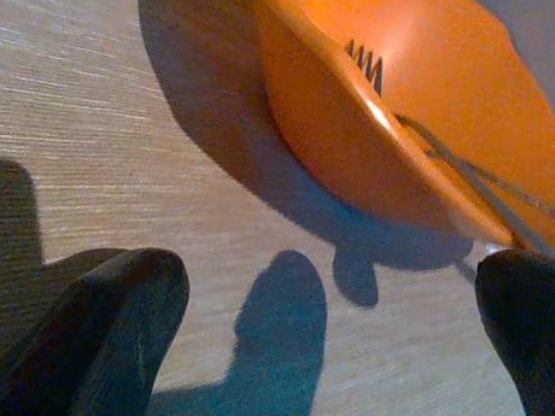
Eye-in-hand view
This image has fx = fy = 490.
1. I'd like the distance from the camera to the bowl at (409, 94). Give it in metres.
0.251 m
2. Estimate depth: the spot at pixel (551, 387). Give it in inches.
2.9 in
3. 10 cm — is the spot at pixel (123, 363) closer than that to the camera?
Yep
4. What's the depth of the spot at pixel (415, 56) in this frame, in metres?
0.252 m
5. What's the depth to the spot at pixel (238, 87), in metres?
0.187 m
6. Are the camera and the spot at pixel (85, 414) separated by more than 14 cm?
Nope
